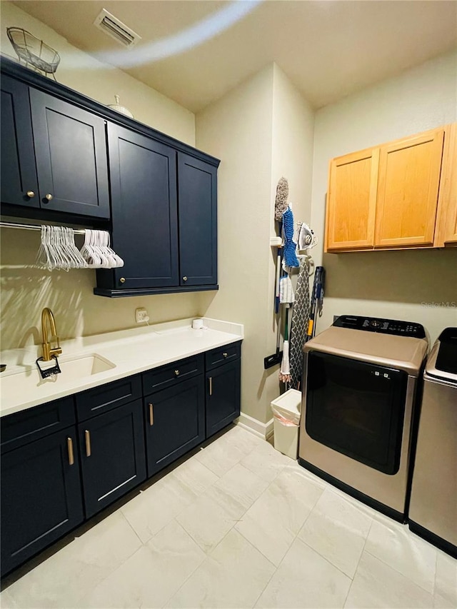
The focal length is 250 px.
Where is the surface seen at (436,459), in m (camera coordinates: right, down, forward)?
(1.05, 0.78, 1.25)

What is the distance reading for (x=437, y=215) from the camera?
158 centimetres

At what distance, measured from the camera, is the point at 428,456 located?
1271 mm

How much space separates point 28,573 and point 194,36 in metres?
3.12

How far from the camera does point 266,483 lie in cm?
168

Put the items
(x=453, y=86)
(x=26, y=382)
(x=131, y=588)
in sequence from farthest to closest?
(x=453, y=86), (x=26, y=382), (x=131, y=588)

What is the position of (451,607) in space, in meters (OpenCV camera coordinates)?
(0.96, 1.30, 1.07)

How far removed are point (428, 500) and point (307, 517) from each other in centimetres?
64

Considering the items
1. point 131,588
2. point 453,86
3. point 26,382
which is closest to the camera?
point 131,588

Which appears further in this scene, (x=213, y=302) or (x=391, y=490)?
(x=213, y=302)

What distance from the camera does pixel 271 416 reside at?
219cm

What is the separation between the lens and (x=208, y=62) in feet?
5.85

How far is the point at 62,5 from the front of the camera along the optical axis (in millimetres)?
1379

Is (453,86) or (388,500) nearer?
(388,500)

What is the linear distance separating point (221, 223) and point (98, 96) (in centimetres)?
124

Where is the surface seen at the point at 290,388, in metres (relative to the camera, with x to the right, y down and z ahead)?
(0.57, 0.76, 2.25)

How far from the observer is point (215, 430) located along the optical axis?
2031 millimetres

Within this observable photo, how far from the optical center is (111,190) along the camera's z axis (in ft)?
5.06

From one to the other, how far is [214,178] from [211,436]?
2233 mm

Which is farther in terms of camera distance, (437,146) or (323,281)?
(323,281)

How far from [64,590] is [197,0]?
3.04 meters

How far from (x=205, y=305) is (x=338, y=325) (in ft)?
4.10

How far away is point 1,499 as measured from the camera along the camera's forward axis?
1.06 m
